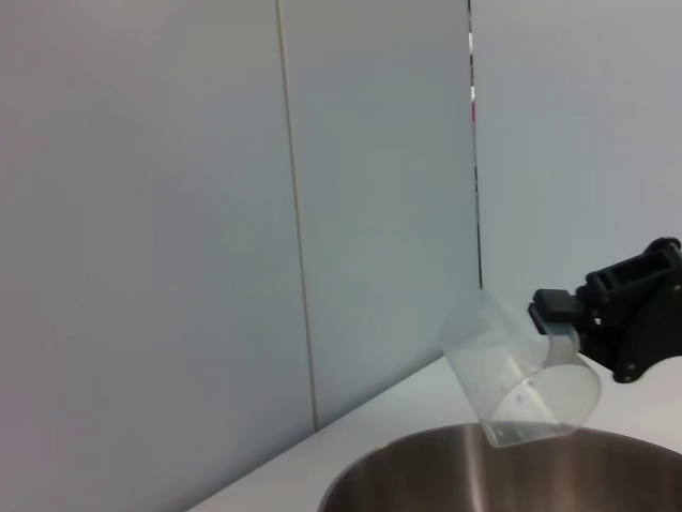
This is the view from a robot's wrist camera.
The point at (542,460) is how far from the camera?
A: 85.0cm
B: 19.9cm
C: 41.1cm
C: 41.1cm

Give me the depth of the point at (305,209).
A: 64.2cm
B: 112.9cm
A: 64.2cm

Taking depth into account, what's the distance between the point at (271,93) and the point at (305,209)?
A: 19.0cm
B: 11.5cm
B: 11.5cm

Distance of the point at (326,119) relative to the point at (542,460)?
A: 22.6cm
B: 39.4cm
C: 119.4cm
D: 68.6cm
B: 39.4cm

